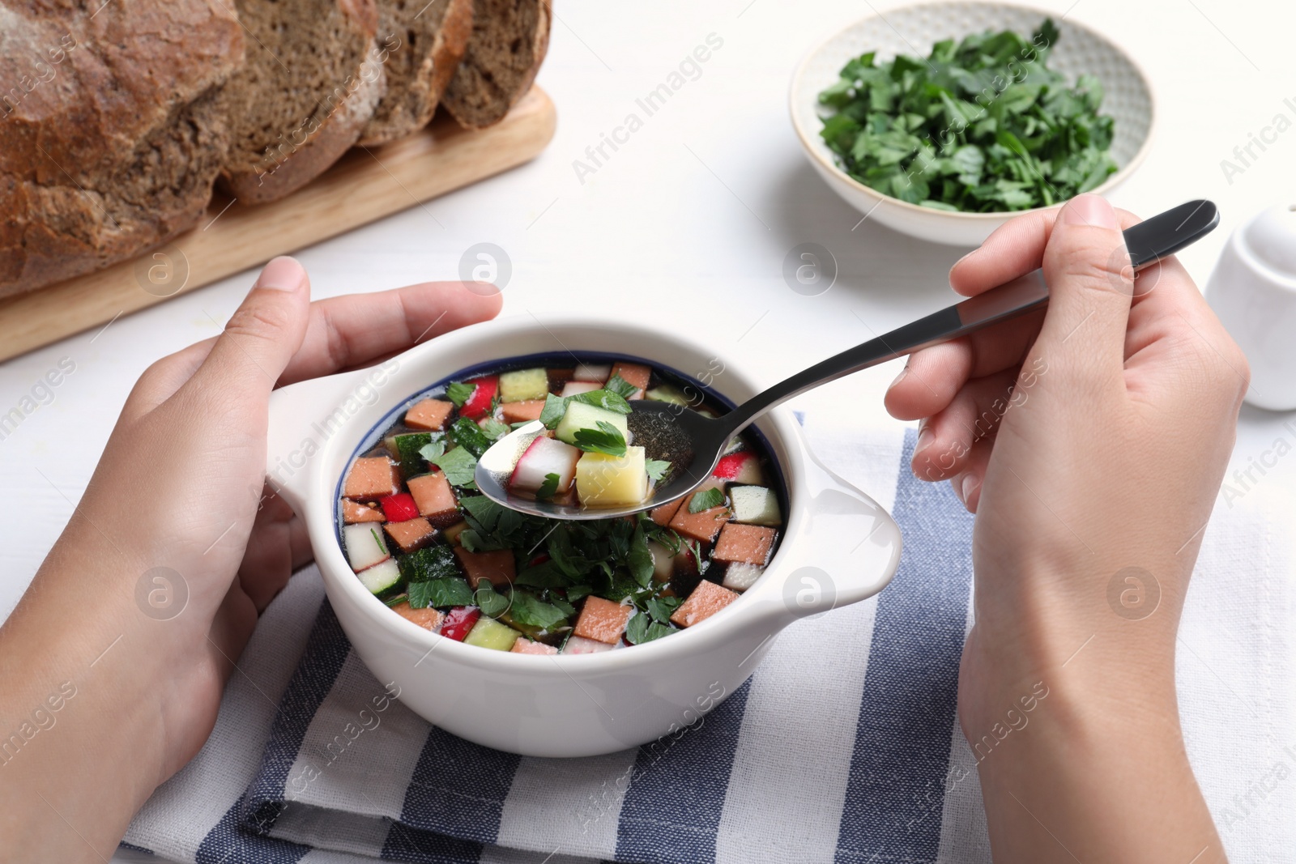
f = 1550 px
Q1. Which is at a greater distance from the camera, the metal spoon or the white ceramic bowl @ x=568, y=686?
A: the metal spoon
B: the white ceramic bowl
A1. A

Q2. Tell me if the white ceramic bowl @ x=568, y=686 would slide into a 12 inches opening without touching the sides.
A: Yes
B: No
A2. A

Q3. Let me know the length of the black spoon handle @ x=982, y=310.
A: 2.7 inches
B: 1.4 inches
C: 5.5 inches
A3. C

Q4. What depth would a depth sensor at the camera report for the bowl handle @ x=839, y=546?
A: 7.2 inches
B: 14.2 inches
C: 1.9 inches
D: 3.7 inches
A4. B

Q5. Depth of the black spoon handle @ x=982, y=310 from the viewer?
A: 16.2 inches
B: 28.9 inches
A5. A

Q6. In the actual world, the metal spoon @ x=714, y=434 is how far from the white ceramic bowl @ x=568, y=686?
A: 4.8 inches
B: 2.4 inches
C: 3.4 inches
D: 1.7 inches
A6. C

